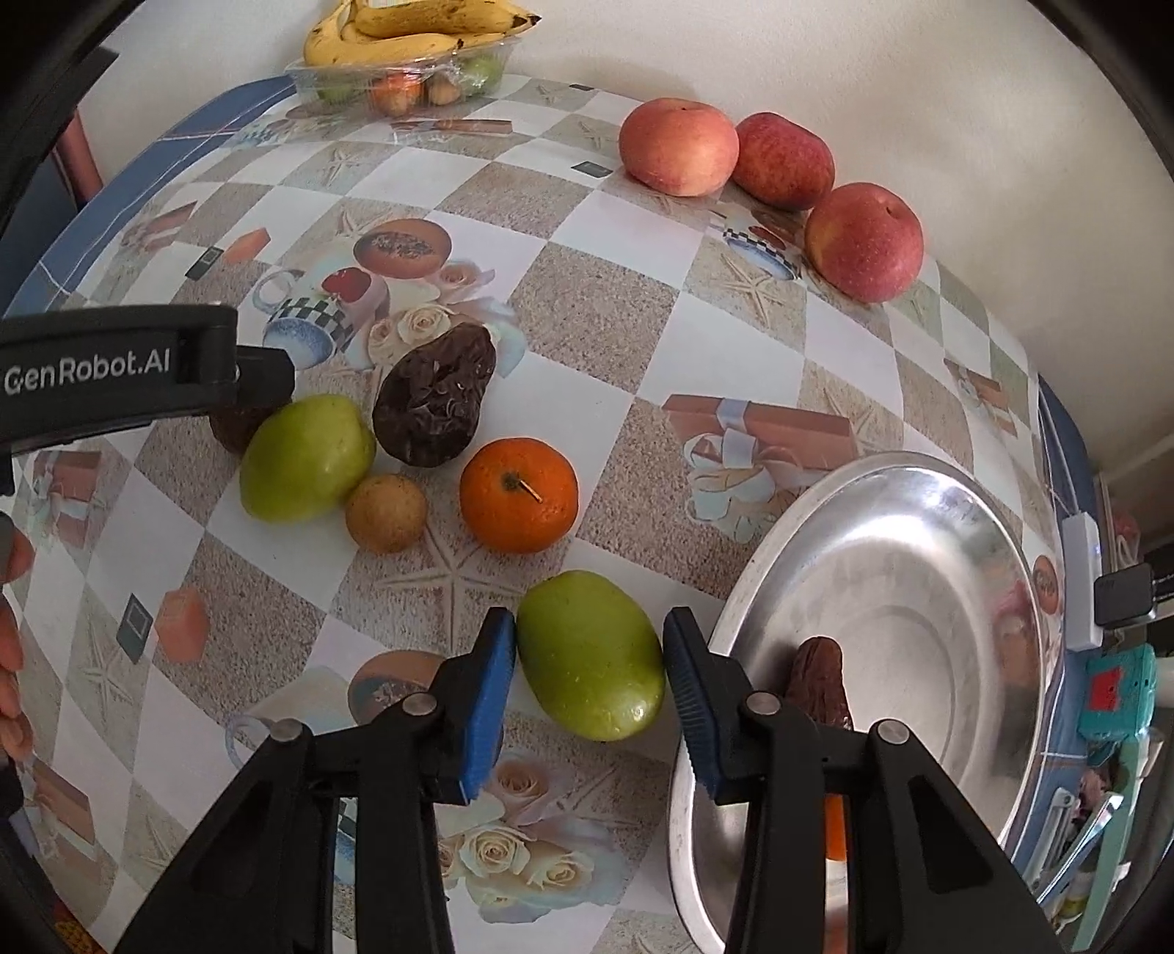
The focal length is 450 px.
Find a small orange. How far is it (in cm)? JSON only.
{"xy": [519, 488], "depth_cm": 13.0}
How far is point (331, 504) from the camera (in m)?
0.128
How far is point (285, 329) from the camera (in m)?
0.164
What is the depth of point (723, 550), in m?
0.165
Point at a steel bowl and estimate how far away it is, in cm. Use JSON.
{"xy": [899, 561], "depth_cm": 17.3}
